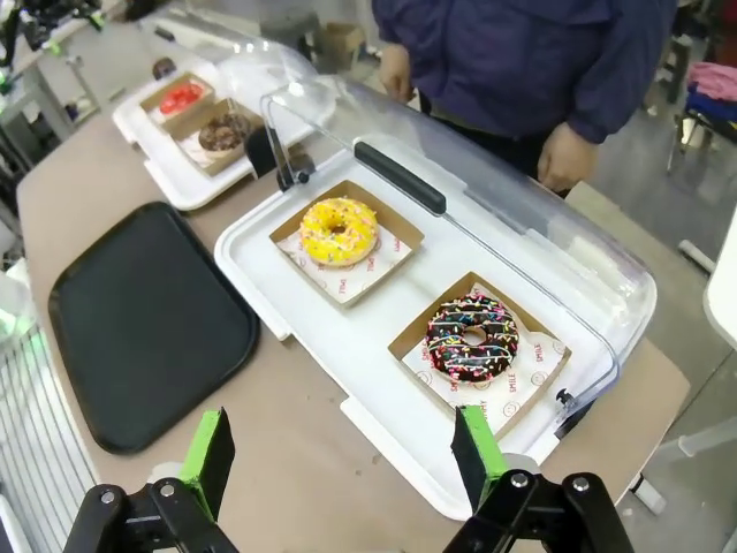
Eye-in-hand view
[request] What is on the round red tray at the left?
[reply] The tray is black and rectangular, and it's empty.
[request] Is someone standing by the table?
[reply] Yes, a person is standing on its far side.
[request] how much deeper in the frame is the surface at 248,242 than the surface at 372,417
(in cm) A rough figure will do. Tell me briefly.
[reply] Depth-wise, the surface at 248,242 exceeds the surface at 372,417 by 14 centimeters.
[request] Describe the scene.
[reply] Donuts in small cardboard boxes sit on white trays with clear, open covers on a light brown table. An empty dark tray lies to the left, and two black gripper fingers with green strips show at the bottom. A person in dark blue clothing stands on the far side of the table.
